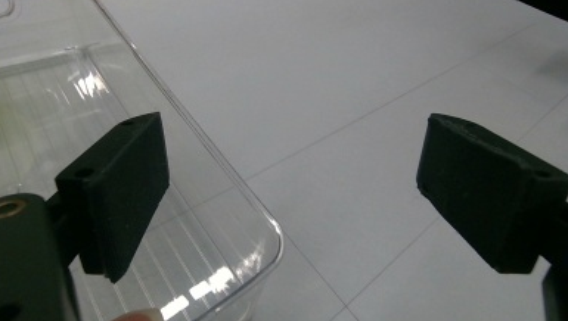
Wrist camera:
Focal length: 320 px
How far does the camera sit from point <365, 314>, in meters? 0.161 meters from the camera.
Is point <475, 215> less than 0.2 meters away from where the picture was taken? Yes.
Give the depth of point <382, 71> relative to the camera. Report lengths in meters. Looks like 0.310 meters.
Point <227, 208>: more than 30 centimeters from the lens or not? No.
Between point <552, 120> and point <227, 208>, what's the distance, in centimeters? That's roughly 32.0 centimeters.
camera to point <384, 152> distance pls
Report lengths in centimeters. Approximately 23.9 centimeters.
